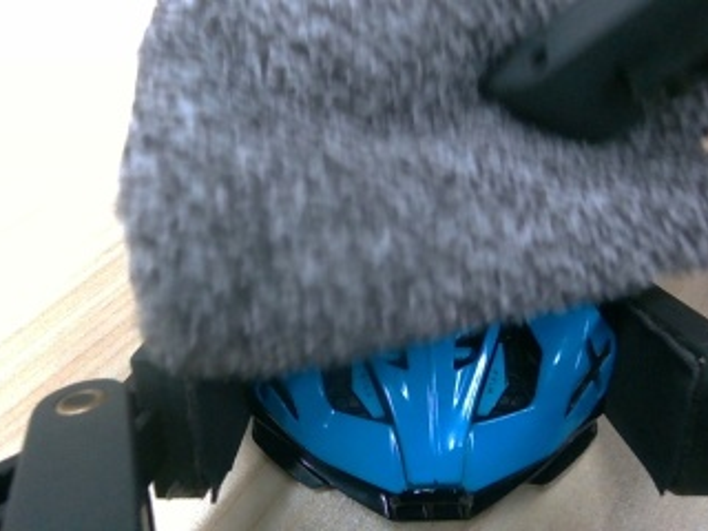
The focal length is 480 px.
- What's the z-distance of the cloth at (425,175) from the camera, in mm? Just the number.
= 66
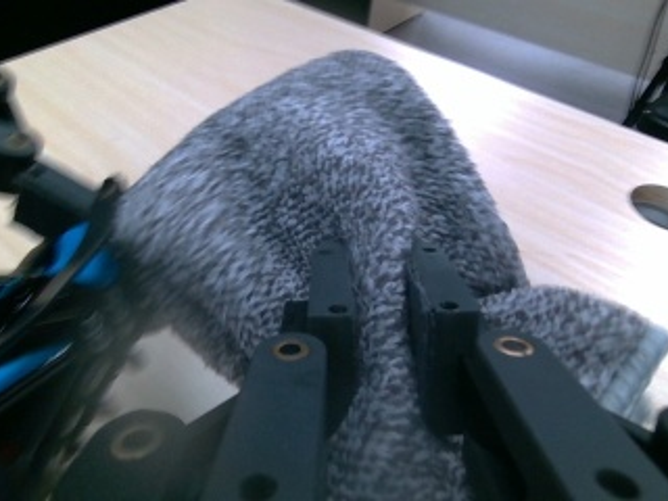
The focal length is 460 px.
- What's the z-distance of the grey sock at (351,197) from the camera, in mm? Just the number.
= 96
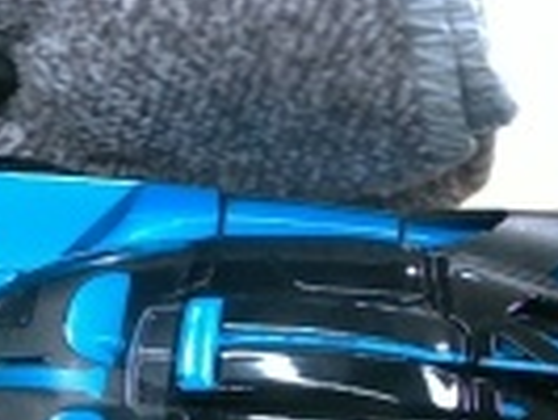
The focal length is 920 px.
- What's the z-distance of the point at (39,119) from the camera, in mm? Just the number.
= 126
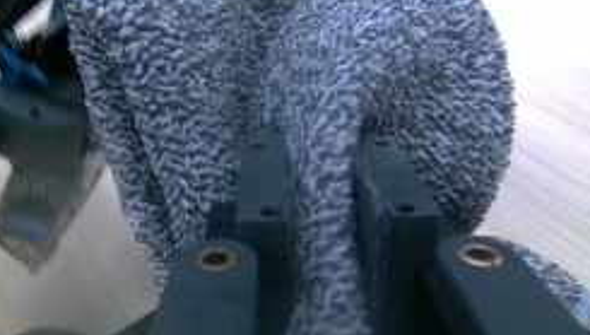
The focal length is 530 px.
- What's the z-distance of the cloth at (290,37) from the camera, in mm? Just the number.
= 113
